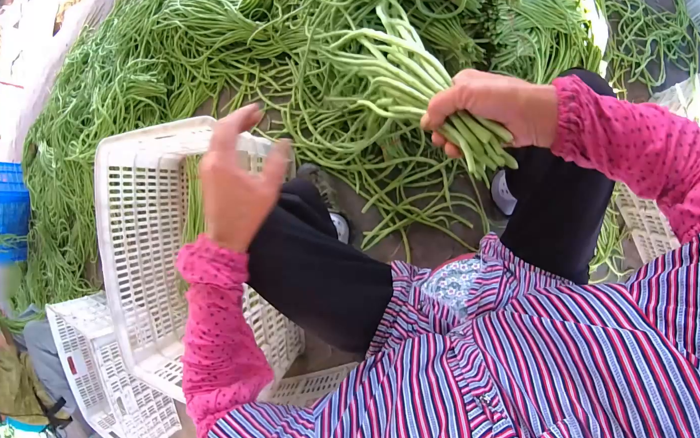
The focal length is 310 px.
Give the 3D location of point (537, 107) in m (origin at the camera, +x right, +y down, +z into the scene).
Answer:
(0.150, -0.085, 0.200)

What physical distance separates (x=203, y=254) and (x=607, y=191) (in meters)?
0.457

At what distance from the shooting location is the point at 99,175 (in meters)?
0.534

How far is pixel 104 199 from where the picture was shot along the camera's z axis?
55.2 cm

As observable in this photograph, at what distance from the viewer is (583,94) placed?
6.84 inches

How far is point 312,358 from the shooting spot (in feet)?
2.663

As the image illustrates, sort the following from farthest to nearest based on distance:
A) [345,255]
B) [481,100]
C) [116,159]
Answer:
[116,159] → [345,255] → [481,100]

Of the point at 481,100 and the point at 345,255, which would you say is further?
the point at 345,255

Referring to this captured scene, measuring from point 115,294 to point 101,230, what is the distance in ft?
0.523

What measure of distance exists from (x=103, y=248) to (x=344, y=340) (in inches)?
23.46

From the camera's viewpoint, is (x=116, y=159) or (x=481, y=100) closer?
(x=481, y=100)

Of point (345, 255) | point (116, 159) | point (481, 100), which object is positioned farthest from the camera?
point (116, 159)

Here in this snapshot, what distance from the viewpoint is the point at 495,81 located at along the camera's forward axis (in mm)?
213

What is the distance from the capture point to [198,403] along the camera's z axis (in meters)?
0.256

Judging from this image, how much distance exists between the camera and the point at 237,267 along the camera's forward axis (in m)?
0.275

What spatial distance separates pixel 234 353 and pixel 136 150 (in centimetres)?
59.9

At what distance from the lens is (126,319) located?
0.606 meters

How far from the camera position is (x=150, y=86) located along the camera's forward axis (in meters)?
0.704

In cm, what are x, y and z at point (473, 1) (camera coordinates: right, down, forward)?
(23.3, -39.7, 43.5)

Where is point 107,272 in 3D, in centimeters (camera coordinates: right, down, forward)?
(-57.8, 14.5, 56.6)

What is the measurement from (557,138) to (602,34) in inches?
25.59

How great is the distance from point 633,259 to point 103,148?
150.1 cm
